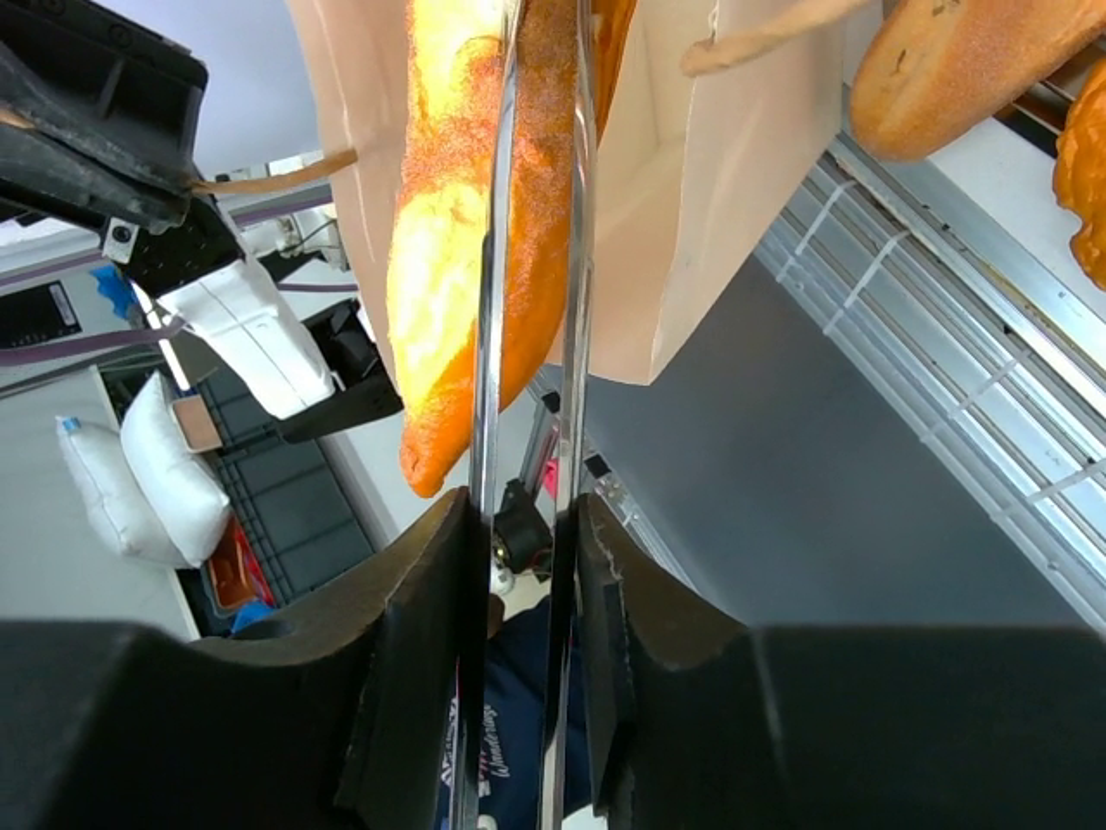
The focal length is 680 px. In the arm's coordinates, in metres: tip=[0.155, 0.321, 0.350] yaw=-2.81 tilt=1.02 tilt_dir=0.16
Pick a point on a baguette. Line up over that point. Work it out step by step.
Baguette: at (946, 61)
Where the gripper would land: right of the picture
Offset right in the picture ≈ -0.100 m
Offset up in the picture ≈ 0.032 m
Picture right, in the arm's axes = (cos(yaw), sin(yaw)) = (cos(-2.81), sin(-2.81)) = (-0.946, -0.326)
Picture up, in the arm's axes = (-sin(yaw), cos(yaw)) = (0.326, -0.946)
Move = offset right × picture right + offset up × picture up = -0.100 × (-0.946, -0.326) + 0.032 × (0.326, -0.946) = (0.105, 0.002) m
Target = tip + move = (0.155, 0.321) + (0.105, 0.002) = (0.260, 0.323) m
Length of the move = √(0.105² + 0.002²) = 0.105 m
Already lined up (within 0.02 m)? 0.105 ≥ 0.02, so no
